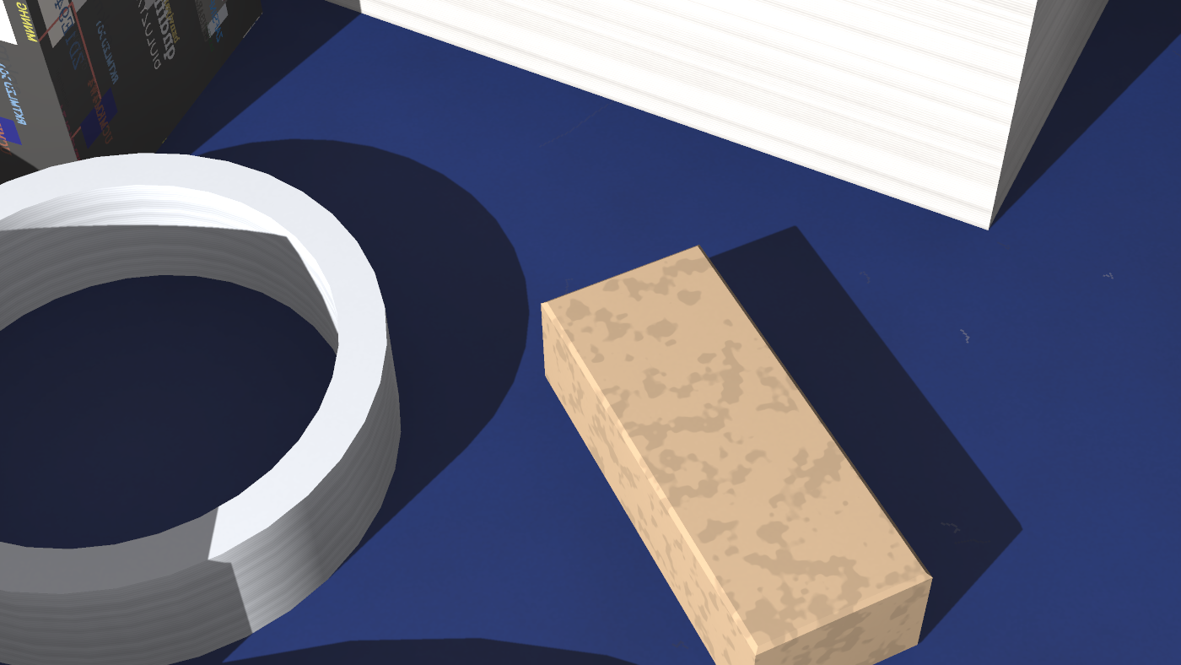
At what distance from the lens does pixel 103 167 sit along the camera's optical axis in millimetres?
334

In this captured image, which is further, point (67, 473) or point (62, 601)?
point (67, 473)

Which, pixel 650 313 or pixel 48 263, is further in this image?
pixel 48 263

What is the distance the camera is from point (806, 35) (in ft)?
1.116

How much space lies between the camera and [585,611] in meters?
0.302

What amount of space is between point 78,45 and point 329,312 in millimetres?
66

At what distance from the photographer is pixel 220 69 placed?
0.385 m

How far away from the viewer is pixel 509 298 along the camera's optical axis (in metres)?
0.345

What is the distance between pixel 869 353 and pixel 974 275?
0.091 feet

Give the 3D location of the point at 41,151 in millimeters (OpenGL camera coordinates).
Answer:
(-101, 33, -345)

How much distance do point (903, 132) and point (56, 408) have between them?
160 millimetres

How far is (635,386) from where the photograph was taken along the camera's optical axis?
30.4cm

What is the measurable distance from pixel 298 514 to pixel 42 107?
0.097m

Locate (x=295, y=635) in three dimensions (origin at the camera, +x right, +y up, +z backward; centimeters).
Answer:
(-4.7, -4.8, -30.0)

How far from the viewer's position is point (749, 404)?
0.301 m

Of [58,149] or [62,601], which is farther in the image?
[58,149]

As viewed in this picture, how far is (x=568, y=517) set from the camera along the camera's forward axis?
1.029ft
